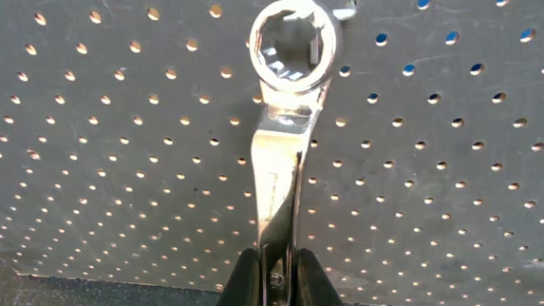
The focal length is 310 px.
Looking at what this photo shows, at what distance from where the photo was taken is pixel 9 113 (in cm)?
16.6

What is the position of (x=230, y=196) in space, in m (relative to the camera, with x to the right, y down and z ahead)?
(-0.026, 0.027, 0.189)

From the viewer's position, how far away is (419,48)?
0.121 metres

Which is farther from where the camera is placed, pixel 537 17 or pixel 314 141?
pixel 314 141

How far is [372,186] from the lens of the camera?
0.557ft

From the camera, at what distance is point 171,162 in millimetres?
175

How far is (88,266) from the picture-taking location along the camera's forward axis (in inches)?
10.64

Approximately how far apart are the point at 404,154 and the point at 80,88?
0.164 meters

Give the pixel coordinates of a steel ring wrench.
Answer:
(281, 145)

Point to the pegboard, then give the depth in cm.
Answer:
(116, 155), 17.7 cm

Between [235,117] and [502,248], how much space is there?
0.183m

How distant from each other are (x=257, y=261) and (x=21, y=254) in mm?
290

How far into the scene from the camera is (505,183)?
0.158 m

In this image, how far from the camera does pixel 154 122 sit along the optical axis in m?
0.158

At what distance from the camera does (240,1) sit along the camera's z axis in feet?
0.383

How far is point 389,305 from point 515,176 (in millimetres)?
153

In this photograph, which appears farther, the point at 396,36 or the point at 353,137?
the point at 353,137

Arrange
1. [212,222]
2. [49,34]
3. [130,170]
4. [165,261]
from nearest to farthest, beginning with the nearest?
[49,34] → [130,170] → [212,222] → [165,261]

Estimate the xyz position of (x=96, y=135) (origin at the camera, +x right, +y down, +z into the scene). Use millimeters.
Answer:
(-97, -10, 169)

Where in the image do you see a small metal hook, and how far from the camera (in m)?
(345, 13), 0.116 m
